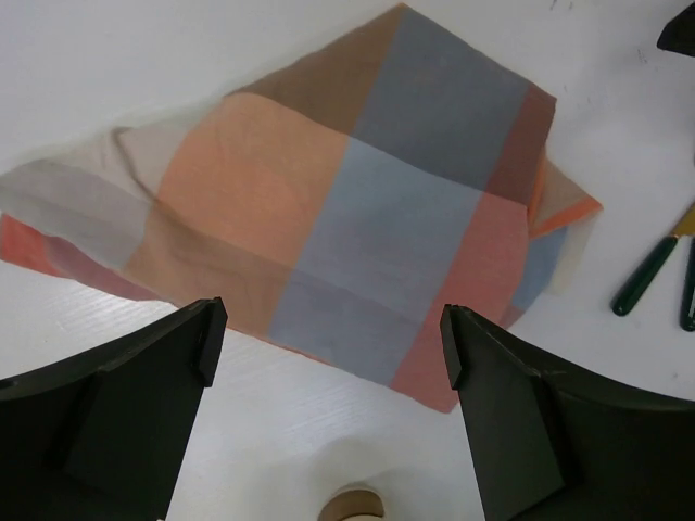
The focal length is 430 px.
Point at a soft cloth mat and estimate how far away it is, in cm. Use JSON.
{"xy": [369, 206], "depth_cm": 32.2}
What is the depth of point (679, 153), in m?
0.360
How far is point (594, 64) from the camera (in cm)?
34.4
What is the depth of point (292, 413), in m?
0.347
